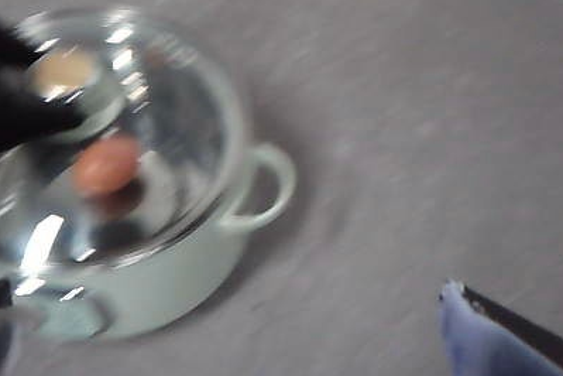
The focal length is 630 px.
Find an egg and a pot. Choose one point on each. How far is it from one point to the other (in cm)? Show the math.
Egg: pixel (105, 167), depth ≈ 46.5 cm
Pot: pixel (114, 266), depth ≈ 39.9 cm
Difference across the image ≈ 6.6 cm
Depth difference = 46.5 − 39.9 = 6.6 cm
Total distance = √(difference across the image² + depth difference²) = √(6.6² + 6.6²) = 9.3 cm
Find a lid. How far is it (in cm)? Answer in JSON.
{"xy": [161, 94], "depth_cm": 54.3}
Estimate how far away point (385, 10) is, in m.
0.737
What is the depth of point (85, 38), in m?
0.531
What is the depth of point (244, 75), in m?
0.678
